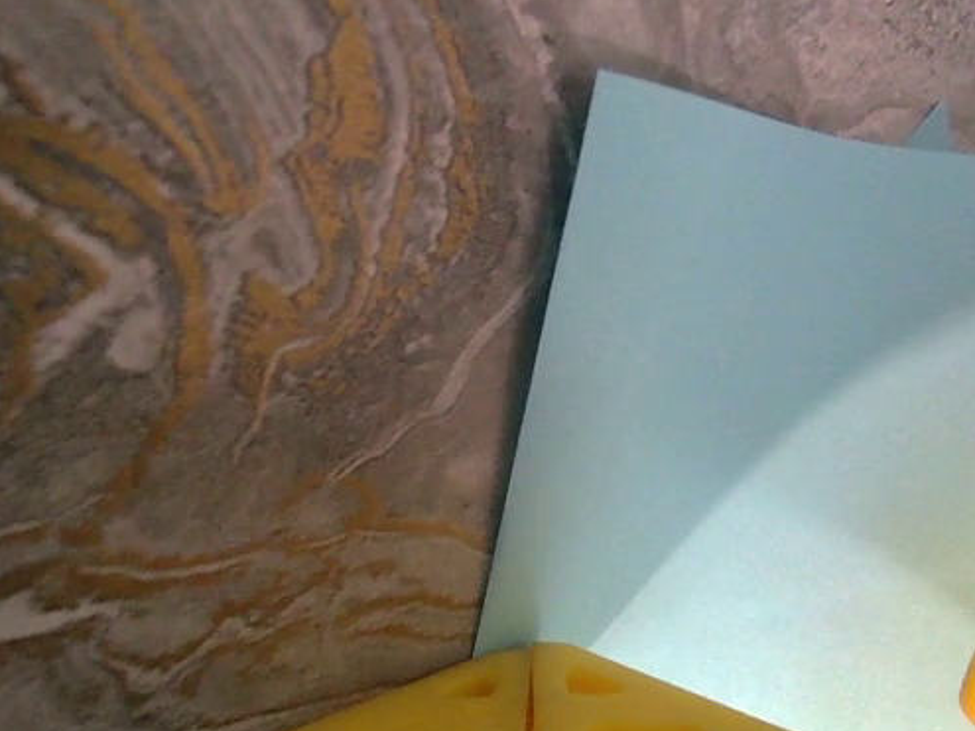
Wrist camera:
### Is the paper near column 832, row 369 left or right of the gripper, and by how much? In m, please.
0.042 right

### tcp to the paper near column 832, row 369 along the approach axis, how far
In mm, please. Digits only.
29

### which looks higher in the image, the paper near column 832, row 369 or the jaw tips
the paper near column 832, row 369

